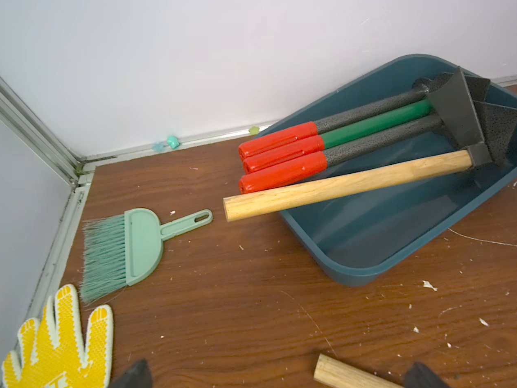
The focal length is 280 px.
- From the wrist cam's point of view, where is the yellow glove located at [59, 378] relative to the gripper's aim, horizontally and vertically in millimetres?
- 244mm left, then 211mm down
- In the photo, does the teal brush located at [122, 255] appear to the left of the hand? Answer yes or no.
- Yes
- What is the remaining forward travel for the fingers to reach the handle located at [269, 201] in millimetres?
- 211mm
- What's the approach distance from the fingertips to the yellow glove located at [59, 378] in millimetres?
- 137mm
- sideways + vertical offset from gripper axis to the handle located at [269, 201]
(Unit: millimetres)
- 4mm left, then 39mm down
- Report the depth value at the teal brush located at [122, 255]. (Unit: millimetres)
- 393mm
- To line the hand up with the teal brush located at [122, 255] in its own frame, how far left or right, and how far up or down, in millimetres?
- 215mm left, then 142mm down
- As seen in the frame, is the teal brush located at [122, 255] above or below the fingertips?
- Above
